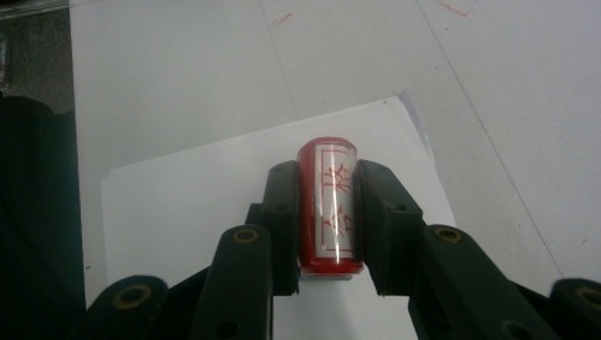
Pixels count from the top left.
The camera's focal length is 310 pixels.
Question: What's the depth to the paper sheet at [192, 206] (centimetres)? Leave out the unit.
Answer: 13.9

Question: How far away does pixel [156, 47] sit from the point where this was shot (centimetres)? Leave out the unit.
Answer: 16.7

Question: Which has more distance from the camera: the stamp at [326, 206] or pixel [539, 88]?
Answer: pixel [539, 88]

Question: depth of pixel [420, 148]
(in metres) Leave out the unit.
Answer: 0.152

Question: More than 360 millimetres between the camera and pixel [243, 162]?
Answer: No

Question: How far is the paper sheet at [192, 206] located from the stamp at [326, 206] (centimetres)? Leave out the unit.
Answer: 7.5

